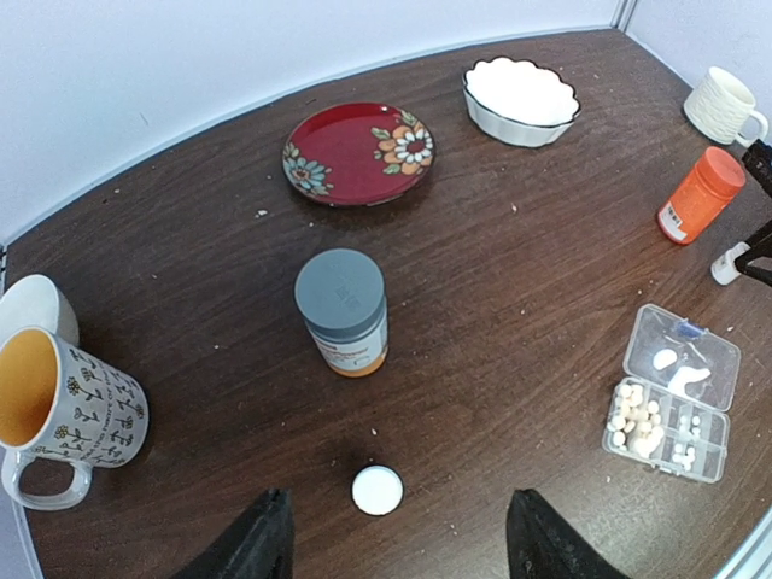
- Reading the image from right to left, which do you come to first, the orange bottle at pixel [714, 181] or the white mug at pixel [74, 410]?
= the orange bottle
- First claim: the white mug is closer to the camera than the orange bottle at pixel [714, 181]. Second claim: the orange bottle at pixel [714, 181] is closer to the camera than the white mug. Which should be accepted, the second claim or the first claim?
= the first claim
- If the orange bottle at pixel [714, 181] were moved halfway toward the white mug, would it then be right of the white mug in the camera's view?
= yes
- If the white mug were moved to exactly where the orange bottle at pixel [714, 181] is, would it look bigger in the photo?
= no
